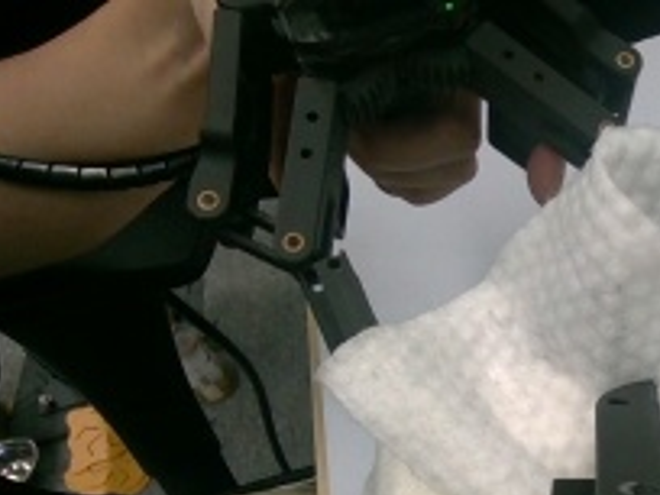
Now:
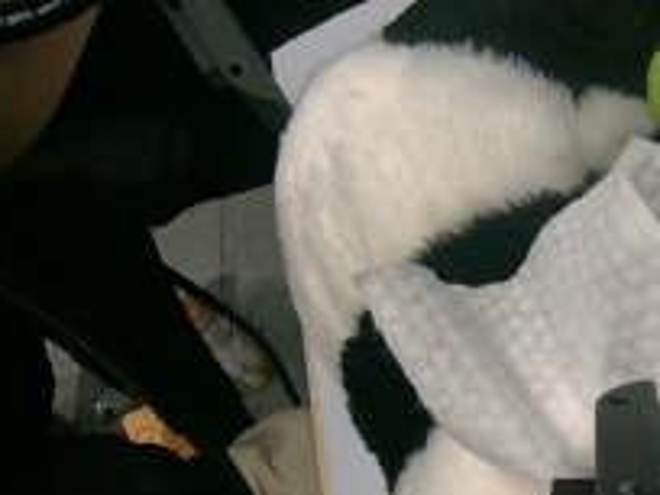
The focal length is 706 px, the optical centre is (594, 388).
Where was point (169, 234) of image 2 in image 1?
hidden
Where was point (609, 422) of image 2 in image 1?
on the gripper
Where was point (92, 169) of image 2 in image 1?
[127, 249]
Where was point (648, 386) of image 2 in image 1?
moved
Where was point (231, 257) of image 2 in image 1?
hidden
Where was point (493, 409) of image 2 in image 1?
out of view
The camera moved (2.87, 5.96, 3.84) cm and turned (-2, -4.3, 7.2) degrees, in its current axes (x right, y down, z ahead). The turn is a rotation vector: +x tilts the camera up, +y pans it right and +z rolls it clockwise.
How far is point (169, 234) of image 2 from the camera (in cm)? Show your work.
In image 1: hidden, so can't triangulate
Depth ≈ 164.3 cm
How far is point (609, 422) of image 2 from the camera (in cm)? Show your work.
In image 1: it moves with the camera, so can't triangulate
Depth ≈ 9.2 cm
